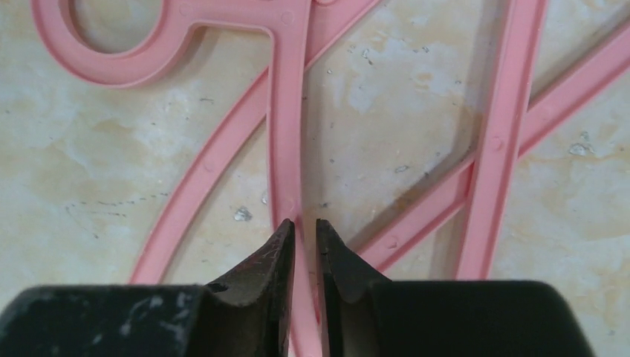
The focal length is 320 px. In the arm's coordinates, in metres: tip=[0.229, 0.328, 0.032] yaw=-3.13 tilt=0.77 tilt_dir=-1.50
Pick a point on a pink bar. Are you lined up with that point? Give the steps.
Pink bar: pixel (497, 150)
Going straight down, the gripper lands at: (309, 216)
Gap right in the picture ~ 0.089 m
Gap up in the picture ~ 0.034 m
Picture right, in the arm's axes = (cos(yaw), sin(yaw)) = (cos(-3.13), sin(-3.13)) = (-1.000, -0.012)
Picture up, in the arm's axes = (-sin(yaw), cos(yaw)) = (0.012, -1.000)
Move = gap right * picture right + gap up * picture up = 0.089 * (-1.000, -0.012) + 0.034 * (0.012, -1.000) = (-0.089, -0.035) m
Target = tip + move = (0.229, 0.328) + (-0.089, -0.035) = (0.140, 0.293) m
Distance to move = sqrt((-0.089)**2 + (-0.035)**2) = 0.096 m
Lined up (within 0.02 m)? 0.096 >= 0.02, so no
